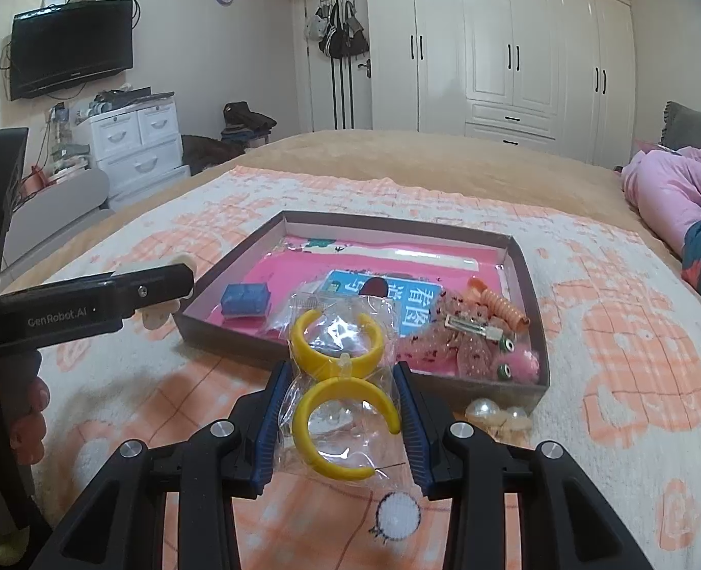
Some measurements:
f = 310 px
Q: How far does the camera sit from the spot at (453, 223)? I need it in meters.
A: It's 0.440 m away.
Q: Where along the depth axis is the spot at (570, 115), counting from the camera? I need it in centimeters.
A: The camera is 179.7 cm from the spot at (570, 115).
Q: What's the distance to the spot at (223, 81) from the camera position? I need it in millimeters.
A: It's roughly 1970 mm from the lens.
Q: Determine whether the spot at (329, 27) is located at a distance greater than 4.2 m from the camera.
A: No
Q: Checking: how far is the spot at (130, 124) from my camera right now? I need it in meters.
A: The spot at (130, 124) sits about 1.088 m away.
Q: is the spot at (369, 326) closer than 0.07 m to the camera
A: No
